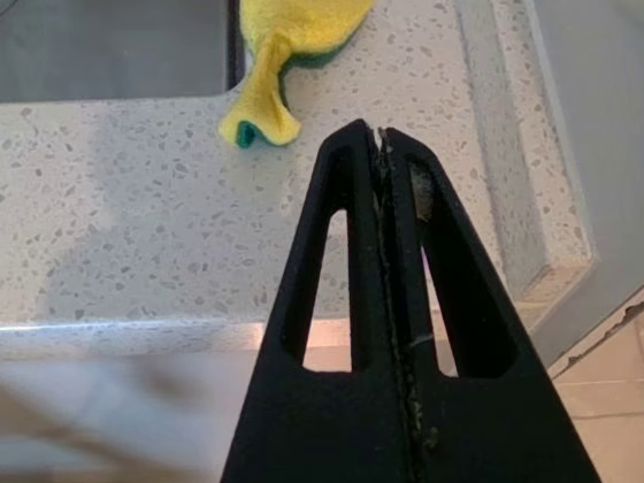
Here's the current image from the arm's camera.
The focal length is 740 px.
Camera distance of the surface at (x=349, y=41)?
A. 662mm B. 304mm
B. 304mm
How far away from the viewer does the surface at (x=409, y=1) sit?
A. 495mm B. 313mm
B. 313mm
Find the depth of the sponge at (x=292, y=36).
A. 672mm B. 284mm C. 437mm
B. 284mm
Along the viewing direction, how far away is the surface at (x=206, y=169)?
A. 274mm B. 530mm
A. 274mm
